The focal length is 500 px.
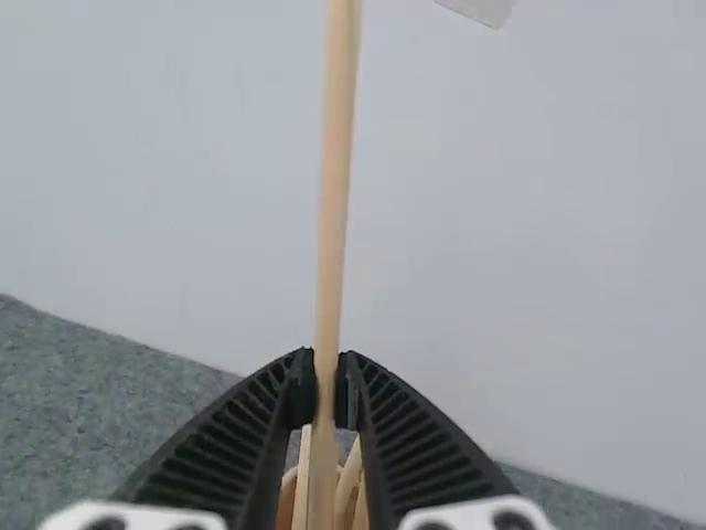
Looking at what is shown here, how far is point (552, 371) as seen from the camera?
39.1cm

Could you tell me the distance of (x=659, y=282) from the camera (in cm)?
35.5

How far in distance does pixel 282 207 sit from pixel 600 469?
339mm

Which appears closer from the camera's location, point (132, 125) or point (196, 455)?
point (196, 455)

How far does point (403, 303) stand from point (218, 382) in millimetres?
166

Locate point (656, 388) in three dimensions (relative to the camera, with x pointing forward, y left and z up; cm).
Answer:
(38.3, -23.4, -9.7)

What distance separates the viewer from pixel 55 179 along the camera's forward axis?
396 millimetres

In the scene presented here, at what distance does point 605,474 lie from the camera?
0.420 meters

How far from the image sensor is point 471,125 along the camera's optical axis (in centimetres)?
33.7

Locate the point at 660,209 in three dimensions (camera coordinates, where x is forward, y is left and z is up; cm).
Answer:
(34.1, -21.1, 3.5)

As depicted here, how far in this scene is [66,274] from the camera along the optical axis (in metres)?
0.427

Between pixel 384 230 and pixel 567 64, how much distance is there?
6.29 inches

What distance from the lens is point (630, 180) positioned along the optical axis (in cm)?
33.8

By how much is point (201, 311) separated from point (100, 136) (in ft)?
0.511

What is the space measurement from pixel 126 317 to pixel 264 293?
13.2 centimetres

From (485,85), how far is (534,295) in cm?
15.3

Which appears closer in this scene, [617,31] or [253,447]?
[253,447]

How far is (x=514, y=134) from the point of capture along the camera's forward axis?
1.103 ft

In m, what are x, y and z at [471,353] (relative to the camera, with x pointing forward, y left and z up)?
(0.394, -0.096, -0.073)

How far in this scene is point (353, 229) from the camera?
371mm

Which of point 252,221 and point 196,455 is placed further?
point 252,221
